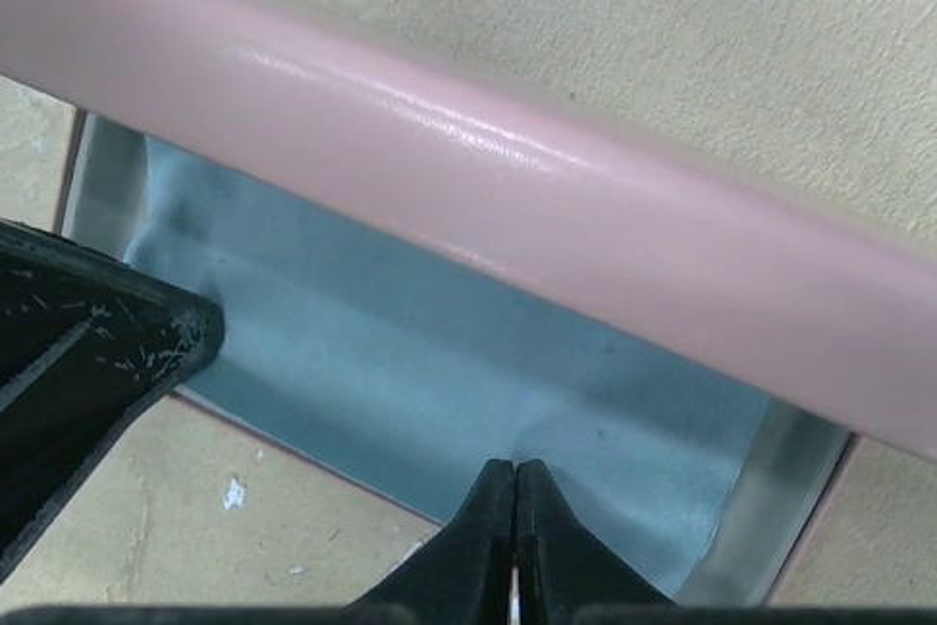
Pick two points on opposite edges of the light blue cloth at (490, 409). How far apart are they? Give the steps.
Physical size ≈ 13.9 cm
Edges: (126, 258), (721, 505)
Apparent size = √((721 - 126)² + (505 - 258)²) = 644 px
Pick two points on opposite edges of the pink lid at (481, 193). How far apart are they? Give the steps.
Physical size ≈ 1.8 cm
Edges: (455, 259), (520, 99)
Apparent size = √((520 - 455)² + (259 - 99)²) = 173 px
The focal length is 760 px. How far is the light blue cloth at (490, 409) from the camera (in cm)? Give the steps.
Distance = focal length × physical size / apparent size = 760 × 13.9 / 644 = 16.4 cm
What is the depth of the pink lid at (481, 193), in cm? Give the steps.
Distance = focal length × physical size / apparent size = 760 × 1.8 / 173 = 7.9 cm
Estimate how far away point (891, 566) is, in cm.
14.5
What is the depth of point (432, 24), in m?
0.146
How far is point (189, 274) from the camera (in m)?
0.165
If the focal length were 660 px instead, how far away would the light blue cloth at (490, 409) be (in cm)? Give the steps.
Distance = focal length × physical size / apparent size = 660 × 13.9 / 644 = 14.2 cm
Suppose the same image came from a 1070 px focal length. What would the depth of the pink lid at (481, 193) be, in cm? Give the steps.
Distance = focal length × physical size / apparent size = 1070 × 1.8 / 173 = 11.1 cm
